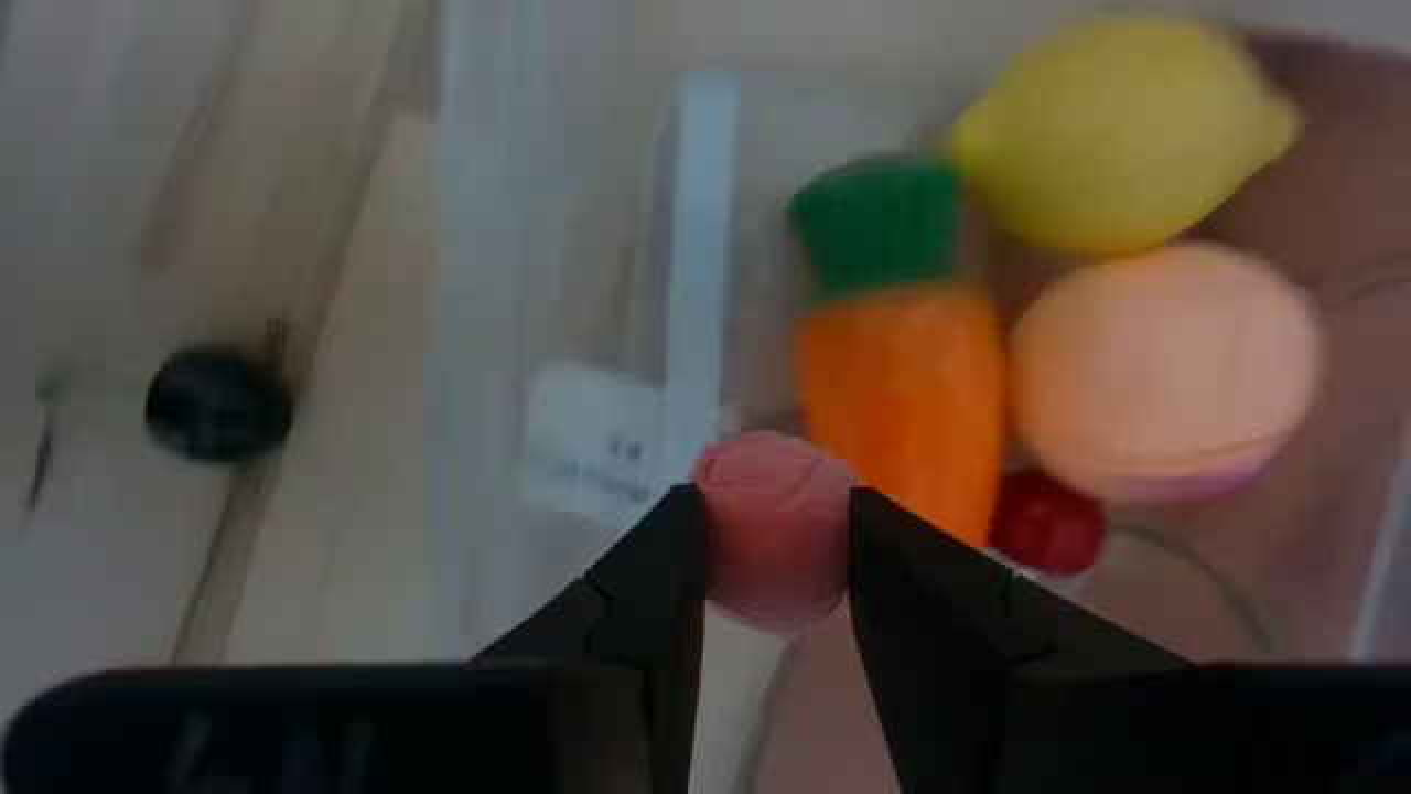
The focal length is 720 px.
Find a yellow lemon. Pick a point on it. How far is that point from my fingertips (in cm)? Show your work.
Where the fingertips would meet: pixel (776, 528), depth ≈ 11.0 cm
Yellow lemon: pixel (1129, 122), depth ≈ 12.3 cm
Ahead = object depth − fingertip depth = 12.3 − 11.0 = 1.3 cm
Right of the fingertips ≈ 6.3 cm
Down from the fingertips ≈ -6.8 cm
Distance = √(ahead² + right² + down²) = √(1.3² + 6.3² + (-6.8)²) = 9.4 cm
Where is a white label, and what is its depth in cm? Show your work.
Position in the image: (589, 462)
Edge pixels: (584, 515), (604, 373)
Apparent size = √((604 − 584)² + (515 − 373)²) = 143 px
Physical size ≈ 3.5 cm
Depth = focal length × physical size ÷ apparent size = 720 × 3.5 ÷ 143 = 17.6 cm
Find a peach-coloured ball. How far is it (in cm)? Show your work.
Position in the image: (1169, 340)
Edge pixels: (1016, 413), (1322, 336)
Apparent size = √((1322 − 1016)² + (413 − 336)²) = 316 px
Physical size ≈ 5.8 cm
Depth = focal length × physical size ÷ apparent size = 720 × 5.8 ÷ 316 = 13.2 cm
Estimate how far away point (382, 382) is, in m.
0.160
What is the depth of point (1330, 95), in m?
0.157
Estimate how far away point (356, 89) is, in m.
0.147
